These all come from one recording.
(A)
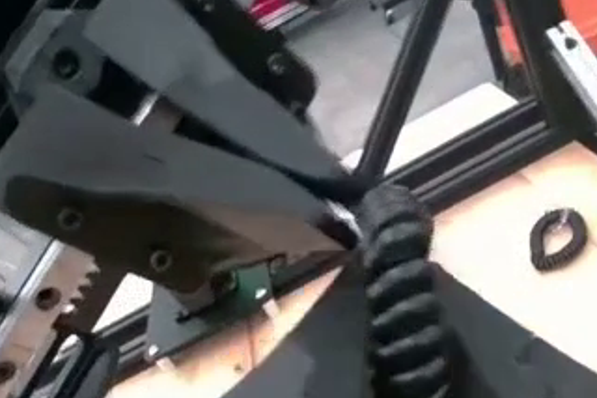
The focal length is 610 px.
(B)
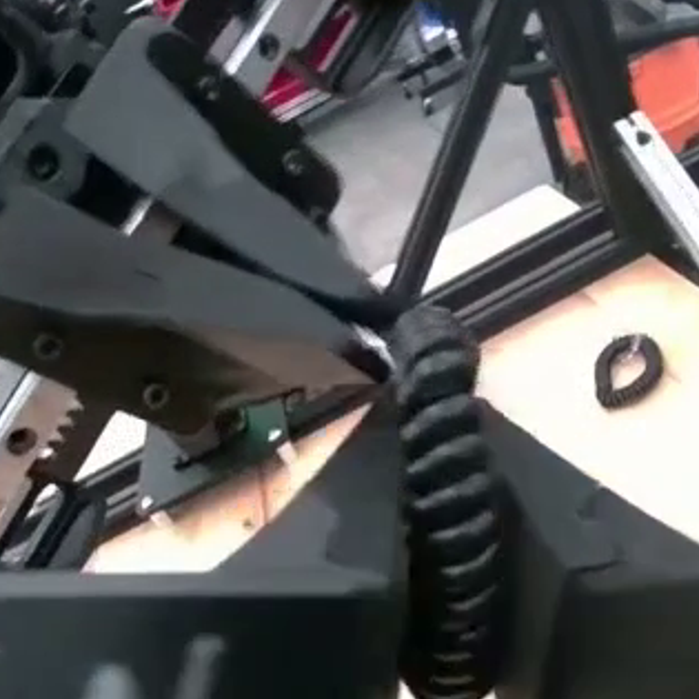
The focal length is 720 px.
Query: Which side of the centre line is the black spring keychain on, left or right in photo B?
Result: right
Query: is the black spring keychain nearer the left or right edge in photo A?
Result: right
